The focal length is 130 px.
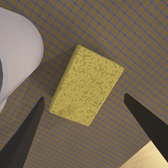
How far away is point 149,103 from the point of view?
21.8cm

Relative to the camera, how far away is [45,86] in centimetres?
18.8

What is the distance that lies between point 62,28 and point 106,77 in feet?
0.276

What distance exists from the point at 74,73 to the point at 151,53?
0.387ft

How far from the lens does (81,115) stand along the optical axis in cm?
16.8

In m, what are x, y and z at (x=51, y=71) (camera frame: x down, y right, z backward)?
(-0.018, -0.048, -0.181)

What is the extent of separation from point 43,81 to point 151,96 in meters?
0.174

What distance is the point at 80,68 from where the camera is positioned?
0.471 ft

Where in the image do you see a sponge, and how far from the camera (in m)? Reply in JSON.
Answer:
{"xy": [84, 85], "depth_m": 0.152}

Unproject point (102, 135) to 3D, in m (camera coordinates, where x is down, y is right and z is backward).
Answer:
(0.094, 0.032, -0.235)

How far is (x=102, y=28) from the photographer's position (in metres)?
0.166

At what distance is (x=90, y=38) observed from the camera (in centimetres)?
16.9

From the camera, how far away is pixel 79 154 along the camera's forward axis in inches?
9.75

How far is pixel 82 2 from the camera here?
15.3cm

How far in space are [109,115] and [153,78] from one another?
0.300 feet
